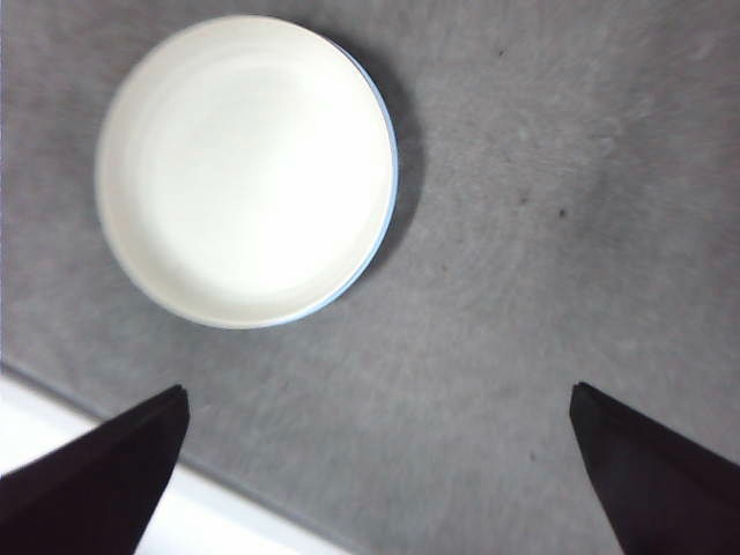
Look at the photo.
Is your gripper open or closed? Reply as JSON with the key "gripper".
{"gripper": "open"}

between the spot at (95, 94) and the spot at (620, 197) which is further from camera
the spot at (95, 94)

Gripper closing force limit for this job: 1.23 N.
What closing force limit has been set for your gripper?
The closing force limit is 1.23 N.

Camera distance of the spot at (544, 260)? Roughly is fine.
approximately 32cm

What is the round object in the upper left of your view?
A shallow white dish

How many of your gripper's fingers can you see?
Two gripper fingers are visible.

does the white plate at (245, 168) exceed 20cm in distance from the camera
yes

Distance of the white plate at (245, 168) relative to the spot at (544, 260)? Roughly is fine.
approximately 21cm

